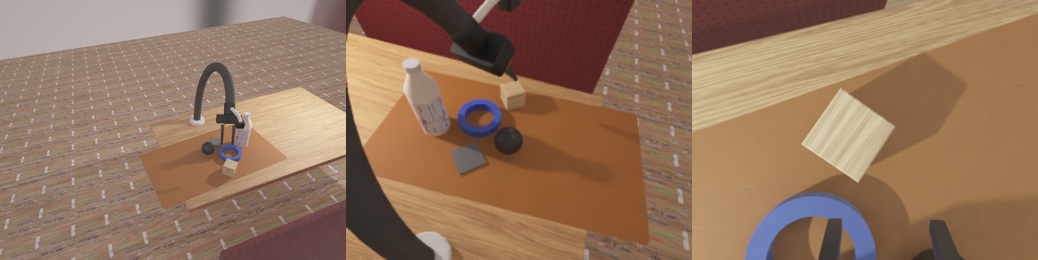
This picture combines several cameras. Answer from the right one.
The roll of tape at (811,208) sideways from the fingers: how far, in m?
left: 0.056 meters
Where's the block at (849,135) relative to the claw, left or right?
left
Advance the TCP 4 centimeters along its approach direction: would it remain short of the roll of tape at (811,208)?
yep
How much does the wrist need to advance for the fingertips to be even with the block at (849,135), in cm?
8.7 centimeters
